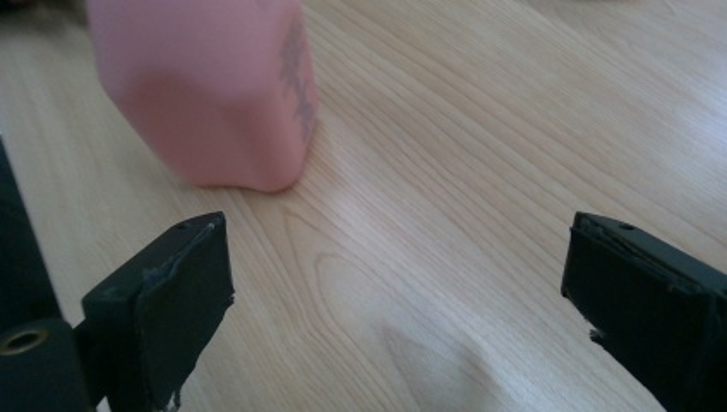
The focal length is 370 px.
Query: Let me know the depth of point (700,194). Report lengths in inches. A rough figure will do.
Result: About 7 inches.
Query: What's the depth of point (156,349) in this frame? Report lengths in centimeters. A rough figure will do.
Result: About 6 centimeters.
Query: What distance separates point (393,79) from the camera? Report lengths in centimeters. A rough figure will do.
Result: About 22 centimeters.
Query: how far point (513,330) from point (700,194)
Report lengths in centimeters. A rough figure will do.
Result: About 12 centimeters.
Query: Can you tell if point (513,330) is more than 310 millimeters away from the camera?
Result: Nope.
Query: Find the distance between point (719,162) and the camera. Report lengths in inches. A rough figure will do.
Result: About 7 inches.
